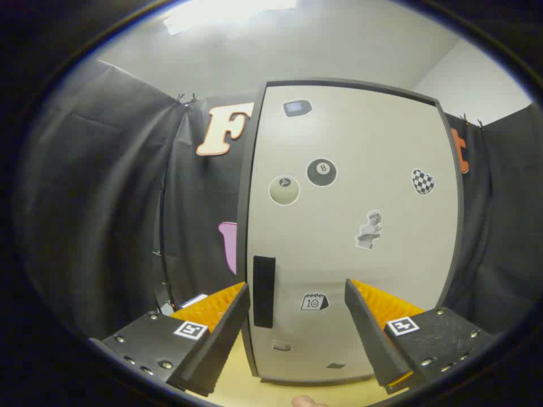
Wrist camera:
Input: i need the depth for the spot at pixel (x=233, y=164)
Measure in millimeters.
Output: ~769 millimeters
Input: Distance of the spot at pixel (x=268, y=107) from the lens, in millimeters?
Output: ~295 millimeters
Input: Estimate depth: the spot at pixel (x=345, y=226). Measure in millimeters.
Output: ~249 millimeters
